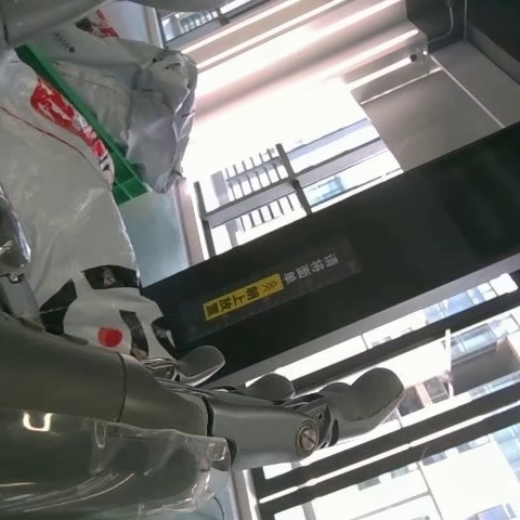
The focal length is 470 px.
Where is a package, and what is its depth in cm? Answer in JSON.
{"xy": [131, 78], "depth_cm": 55.5}
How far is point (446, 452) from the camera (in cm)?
280.4
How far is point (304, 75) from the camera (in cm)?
398.0
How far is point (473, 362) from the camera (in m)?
2.996
